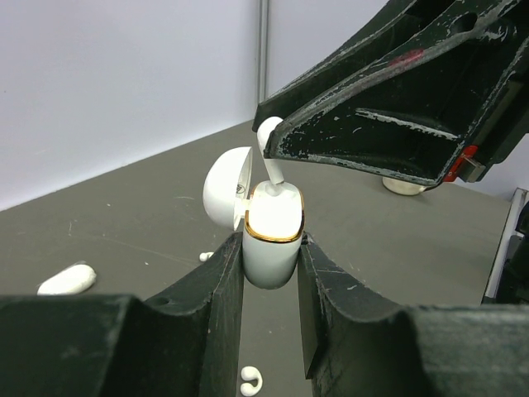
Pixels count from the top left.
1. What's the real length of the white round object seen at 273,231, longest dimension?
45 mm.
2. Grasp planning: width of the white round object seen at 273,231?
21 mm.
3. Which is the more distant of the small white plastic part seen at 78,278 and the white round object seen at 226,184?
The small white plastic part.
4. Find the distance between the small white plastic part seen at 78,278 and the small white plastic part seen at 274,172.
392 mm.
